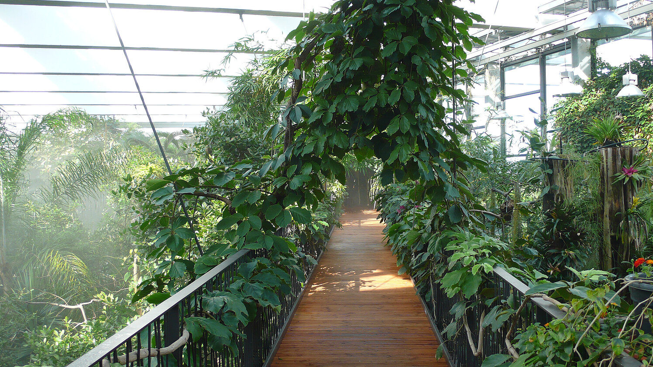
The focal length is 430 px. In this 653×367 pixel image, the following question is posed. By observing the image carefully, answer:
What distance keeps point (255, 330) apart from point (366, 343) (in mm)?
979

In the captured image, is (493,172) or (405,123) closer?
(405,123)

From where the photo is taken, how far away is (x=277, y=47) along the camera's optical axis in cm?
526

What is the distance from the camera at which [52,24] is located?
4.49 m

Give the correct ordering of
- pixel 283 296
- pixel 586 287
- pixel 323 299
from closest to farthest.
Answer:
1. pixel 586 287
2. pixel 283 296
3. pixel 323 299

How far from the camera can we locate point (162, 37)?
5.20m

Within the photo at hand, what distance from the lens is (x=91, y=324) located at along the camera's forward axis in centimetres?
528

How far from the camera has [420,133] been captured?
7.21 ft

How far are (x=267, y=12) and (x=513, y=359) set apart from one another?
15.1 feet

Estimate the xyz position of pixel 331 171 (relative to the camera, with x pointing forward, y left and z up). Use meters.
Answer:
(2.45, -0.03, 0.07)

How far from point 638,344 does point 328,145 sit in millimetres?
1661

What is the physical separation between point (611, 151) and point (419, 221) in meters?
1.76

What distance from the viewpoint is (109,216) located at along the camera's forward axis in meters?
6.71

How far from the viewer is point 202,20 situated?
17.4 ft

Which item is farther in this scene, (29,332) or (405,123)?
(29,332)

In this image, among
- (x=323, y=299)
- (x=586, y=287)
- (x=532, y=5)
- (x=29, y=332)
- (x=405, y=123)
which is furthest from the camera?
(x=532, y=5)

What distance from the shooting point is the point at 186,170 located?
7.84ft

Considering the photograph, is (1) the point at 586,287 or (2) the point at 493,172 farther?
(2) the point at 493,172

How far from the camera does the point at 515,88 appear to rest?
10.4m

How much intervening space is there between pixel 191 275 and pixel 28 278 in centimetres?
412

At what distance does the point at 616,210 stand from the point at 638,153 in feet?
1.82

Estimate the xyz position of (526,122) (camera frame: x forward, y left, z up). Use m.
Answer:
(9.64, -4.66, 1.41)

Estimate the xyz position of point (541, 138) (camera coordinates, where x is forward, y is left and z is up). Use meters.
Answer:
(4.36, -2.27, 0.47)
